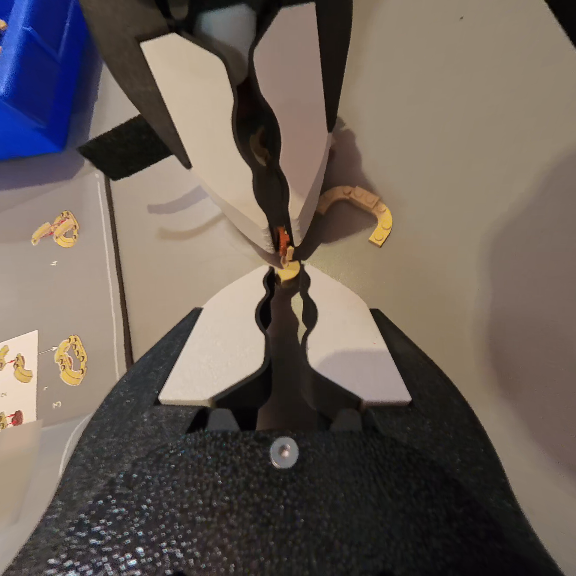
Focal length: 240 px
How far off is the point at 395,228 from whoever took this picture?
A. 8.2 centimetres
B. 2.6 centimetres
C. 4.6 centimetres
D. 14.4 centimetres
D. 14.4 centimetres
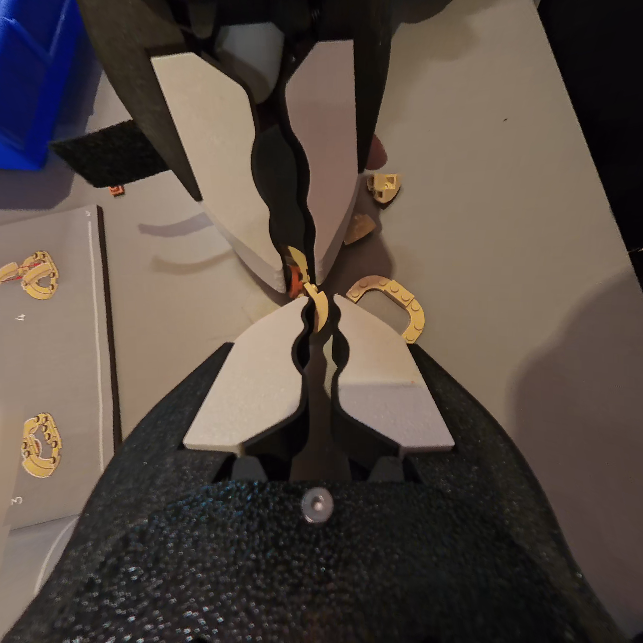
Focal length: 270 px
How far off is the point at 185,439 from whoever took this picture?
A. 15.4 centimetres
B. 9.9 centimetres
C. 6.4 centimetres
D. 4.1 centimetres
C. 6.4 centimetres
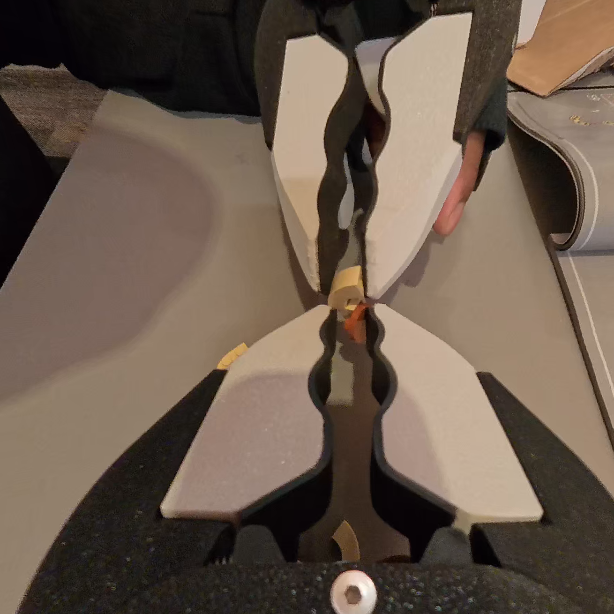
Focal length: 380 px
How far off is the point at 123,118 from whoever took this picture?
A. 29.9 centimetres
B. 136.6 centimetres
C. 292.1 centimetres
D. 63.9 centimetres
A. 29.9 centimetres
